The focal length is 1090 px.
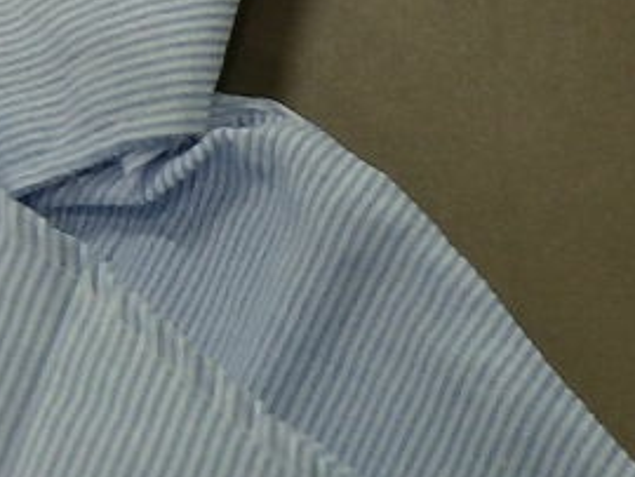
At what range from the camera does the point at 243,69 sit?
228 millimetres

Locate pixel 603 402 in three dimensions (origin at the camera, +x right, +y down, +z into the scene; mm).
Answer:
(48, 28, 179)

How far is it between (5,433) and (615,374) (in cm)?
11.2

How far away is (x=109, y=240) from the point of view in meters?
0.229

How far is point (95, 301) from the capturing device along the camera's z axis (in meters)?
0.210

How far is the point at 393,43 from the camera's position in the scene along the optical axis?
0.213m

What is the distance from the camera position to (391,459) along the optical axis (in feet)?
0.623

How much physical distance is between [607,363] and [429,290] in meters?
0.034

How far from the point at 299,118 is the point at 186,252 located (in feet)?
0.114

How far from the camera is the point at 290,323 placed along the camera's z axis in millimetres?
199

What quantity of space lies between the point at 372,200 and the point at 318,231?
0.011 meters

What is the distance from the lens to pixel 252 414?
193 mm

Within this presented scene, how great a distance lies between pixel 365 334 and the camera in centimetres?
19.7

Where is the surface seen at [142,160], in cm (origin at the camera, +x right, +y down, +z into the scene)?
(-3.4, -1.5, 21.3)

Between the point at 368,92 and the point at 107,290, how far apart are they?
0.063 m

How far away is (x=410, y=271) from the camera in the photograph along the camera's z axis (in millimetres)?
195

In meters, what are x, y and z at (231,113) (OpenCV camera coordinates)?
(-0.017, -0.025, 0.221)

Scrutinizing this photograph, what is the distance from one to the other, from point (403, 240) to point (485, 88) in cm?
3.3
